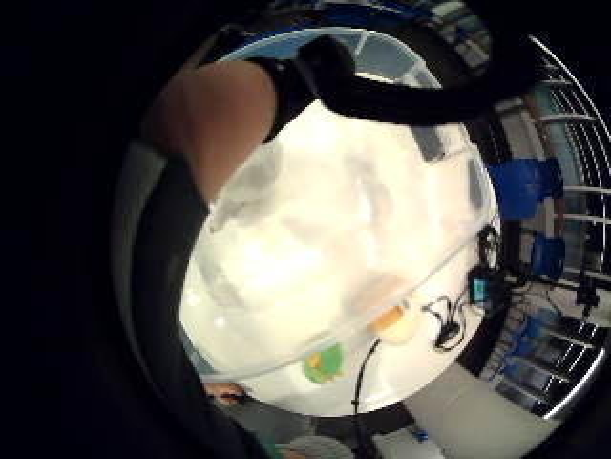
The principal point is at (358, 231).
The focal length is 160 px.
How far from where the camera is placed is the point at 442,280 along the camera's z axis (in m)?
0.36

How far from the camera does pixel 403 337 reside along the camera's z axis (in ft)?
0.70

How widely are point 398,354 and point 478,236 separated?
0.43 metres

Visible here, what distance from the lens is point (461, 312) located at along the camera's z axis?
40.5 centimetres

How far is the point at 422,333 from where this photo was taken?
0.35 metres

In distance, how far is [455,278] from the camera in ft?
1.23

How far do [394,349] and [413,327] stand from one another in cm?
18.3

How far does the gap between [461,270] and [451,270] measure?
0.05 m

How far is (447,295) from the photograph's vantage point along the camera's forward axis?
14.63 inches

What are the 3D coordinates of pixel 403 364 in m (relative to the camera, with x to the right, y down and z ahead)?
(0.136, 0.395, 0.339)

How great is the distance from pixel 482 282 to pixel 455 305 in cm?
11.0

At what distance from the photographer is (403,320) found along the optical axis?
209 millimetres

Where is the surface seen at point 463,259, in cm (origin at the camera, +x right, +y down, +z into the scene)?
(30.3, 8.0, 38.2)

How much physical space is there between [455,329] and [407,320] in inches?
13.66

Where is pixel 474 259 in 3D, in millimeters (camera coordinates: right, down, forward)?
(370, 88, 402)

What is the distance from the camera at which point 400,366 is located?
0.34m

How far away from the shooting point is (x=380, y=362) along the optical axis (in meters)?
0.31
